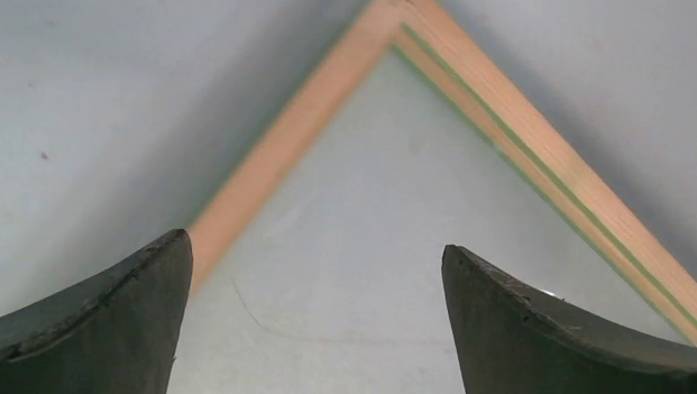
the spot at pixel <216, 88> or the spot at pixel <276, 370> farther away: spot at pixel <276, 370>
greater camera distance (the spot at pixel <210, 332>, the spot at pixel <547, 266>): spot at pixel <547, 266>
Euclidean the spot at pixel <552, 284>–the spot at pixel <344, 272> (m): 0.14
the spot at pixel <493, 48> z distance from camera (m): 0.24
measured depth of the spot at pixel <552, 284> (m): 0.30
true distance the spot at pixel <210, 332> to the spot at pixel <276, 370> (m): 0.04
